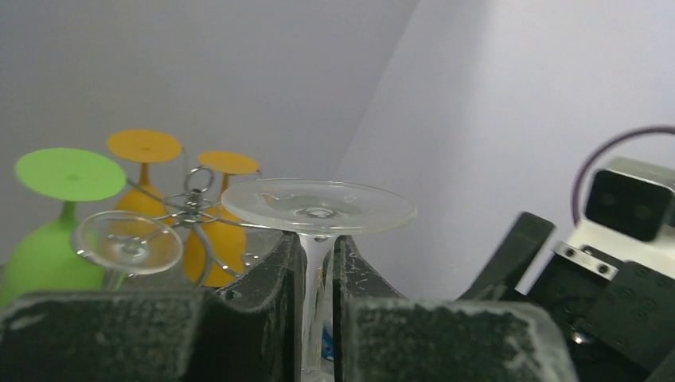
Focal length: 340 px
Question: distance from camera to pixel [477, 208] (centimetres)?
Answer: Around 82.7 centimetres.

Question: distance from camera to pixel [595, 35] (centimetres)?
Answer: Around 68.4 centimetres.

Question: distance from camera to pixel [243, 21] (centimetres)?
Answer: Around 62.3 centimetres.

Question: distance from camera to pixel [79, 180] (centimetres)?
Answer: Around 29.0 centimetres.

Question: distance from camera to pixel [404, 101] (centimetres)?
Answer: Around 93.9 centimetres.

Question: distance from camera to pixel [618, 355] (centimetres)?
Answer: Around 19.2 centimetres.

